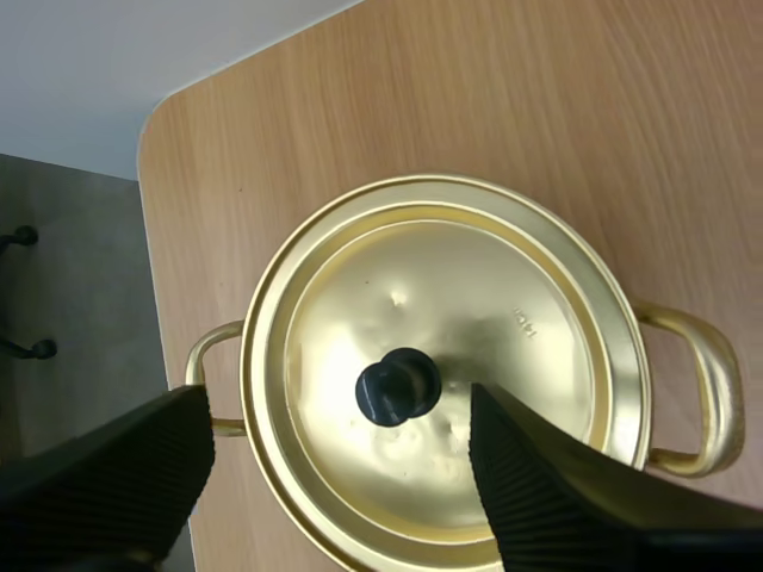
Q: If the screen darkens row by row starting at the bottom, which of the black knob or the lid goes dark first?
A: The black knob.
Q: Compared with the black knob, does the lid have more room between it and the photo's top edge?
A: No.
